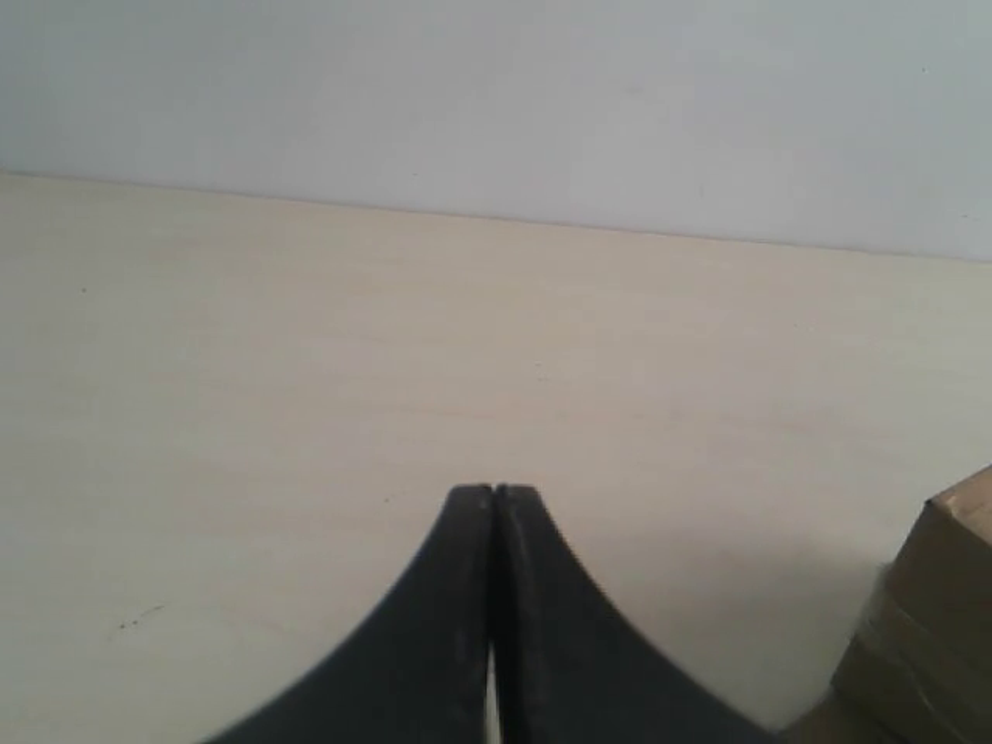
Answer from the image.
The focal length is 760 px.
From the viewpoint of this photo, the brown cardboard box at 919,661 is 0.273 m away.
